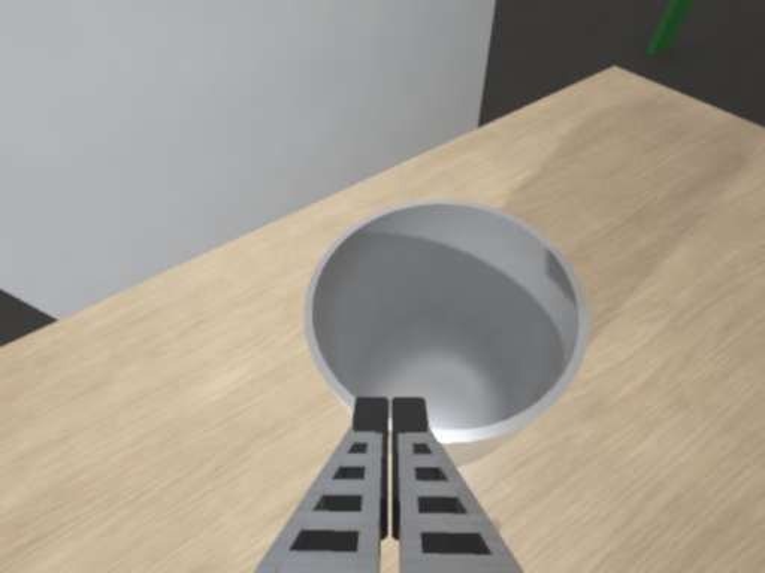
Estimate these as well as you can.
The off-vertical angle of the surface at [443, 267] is 1°.
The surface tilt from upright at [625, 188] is 90°.
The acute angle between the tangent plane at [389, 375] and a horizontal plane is 0°.
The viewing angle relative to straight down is 34°.
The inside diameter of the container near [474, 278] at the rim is 12 centimeters.
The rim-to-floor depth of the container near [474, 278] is 12 centimeters.
